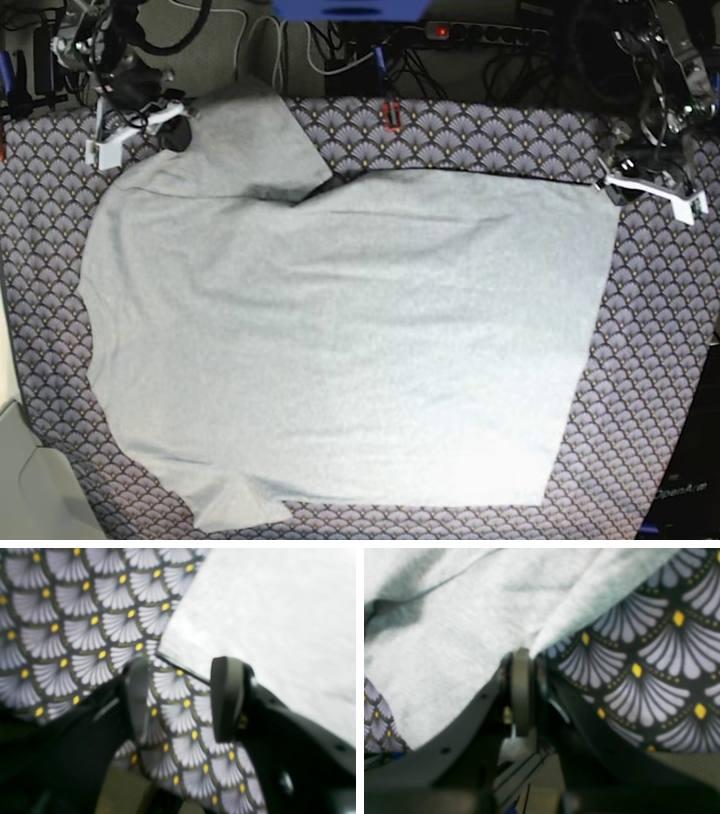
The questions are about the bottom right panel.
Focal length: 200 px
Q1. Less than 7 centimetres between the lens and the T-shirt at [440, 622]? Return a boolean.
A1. false

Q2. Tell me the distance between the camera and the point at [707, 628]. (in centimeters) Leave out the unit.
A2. 8.3

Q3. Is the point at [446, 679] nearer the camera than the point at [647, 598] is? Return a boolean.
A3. false

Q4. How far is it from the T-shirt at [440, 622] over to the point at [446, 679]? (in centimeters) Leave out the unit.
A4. 4.0

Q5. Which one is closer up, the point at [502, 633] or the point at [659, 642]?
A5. point at [659, 642]

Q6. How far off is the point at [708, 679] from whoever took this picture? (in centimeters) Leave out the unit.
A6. 8.4

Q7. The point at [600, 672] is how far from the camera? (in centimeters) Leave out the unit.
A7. 9.9

